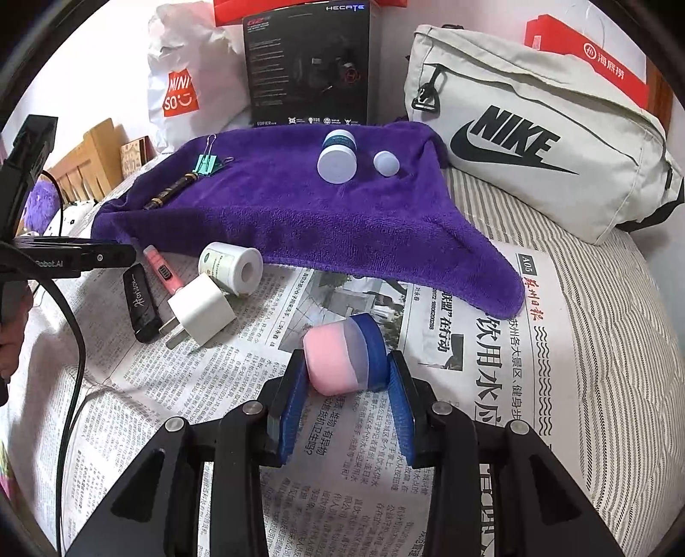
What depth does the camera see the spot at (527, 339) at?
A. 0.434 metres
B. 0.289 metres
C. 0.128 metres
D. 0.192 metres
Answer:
C
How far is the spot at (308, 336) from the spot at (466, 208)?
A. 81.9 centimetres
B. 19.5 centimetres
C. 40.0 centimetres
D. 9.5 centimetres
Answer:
B
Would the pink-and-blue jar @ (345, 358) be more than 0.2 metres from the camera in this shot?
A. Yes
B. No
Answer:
B
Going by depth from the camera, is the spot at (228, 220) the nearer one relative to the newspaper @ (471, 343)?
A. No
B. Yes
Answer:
A
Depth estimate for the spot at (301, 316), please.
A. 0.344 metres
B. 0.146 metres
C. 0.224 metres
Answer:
B
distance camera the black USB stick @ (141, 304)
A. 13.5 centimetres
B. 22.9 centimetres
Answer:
A
